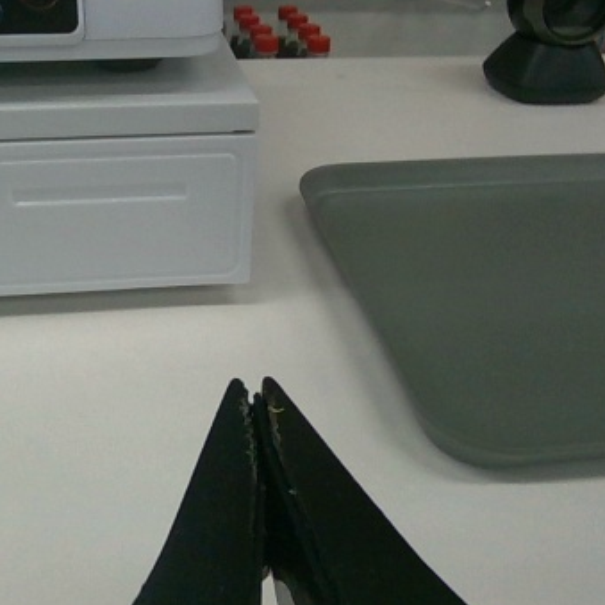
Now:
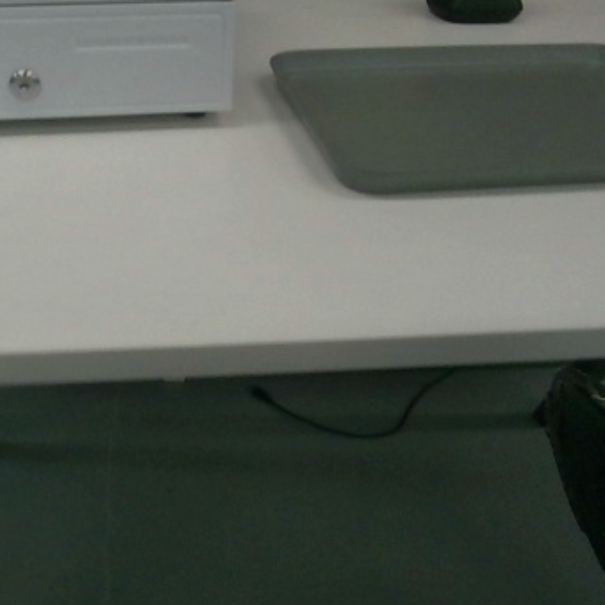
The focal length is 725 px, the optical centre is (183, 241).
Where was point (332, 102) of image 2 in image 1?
[391, 253]
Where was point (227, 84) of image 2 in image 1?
[244, 247]
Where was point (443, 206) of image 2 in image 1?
out of view
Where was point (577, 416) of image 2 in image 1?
on the gripper
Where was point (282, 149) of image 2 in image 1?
[328, 353]
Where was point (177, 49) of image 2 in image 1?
[168, 201]
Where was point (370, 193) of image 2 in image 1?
[479, 465]
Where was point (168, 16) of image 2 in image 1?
[154, 156]
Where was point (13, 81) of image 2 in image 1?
out of view
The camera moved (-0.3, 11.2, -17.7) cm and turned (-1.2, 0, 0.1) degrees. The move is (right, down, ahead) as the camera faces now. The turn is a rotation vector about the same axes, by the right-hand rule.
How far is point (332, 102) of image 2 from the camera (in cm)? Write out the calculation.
In image 1: (391, 253)
Lens distortion: small
Without the rotation = (391, 253) rotated by (1.2, 0, -0.1) degrees = (391, 237)
Shift in y = 237 − 102 = 135 px
Pixels from centre = 237 − 241 = -4 px
Depth = (focal length × move down − pixels from centre × move ahead) ÷ shift = (725 × 11.2 − (-4) × (-17.7)) ÷ 135 = (8120 − 70.8) ÷ 135 = 8049.2 ÷ 135 = 59.6 cm
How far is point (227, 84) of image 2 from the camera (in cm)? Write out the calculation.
In image 1: (244, 247)
Lens distortion: small
Without the rotation = (244, 247) rotated by (1.2, 0, -0.1) degrees = (244, 232)
Shift in y = 232 − 84 = 148 px
Pixels from centre = 232 − 241 = -9 px
Depth = (focal length × move down − pixels from centre × move ahead) ÷ shift = (725 × 11.2 − (-9) × (-17.7)) ÷ 148 = (8120 − 159.3) ÷ 148 = 7960.7 ÷ 148 = 53.8 cm
